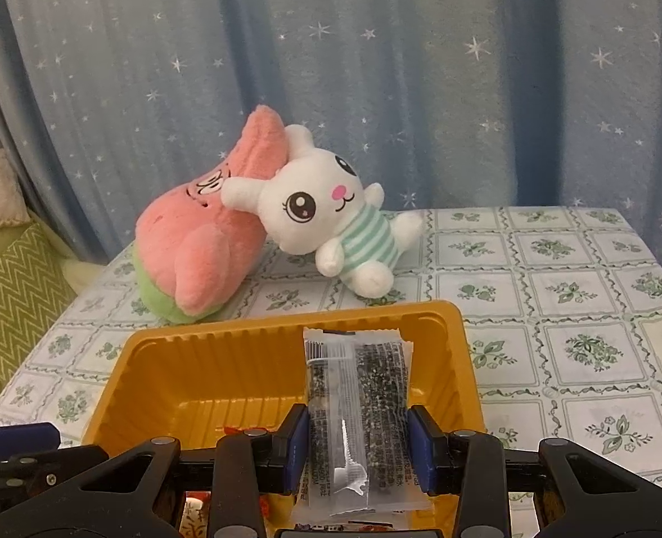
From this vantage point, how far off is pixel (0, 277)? About 923 mm from the camera.
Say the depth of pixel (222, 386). Close to 338 mm.
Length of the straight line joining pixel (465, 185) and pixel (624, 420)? ~398 mm
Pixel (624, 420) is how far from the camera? The depth is 246 mm.
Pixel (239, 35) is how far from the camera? Its depth is about 701 mm.
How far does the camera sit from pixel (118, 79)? Maybe 796 mm.
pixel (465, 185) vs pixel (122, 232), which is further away I'd go with pixel (122, 232).
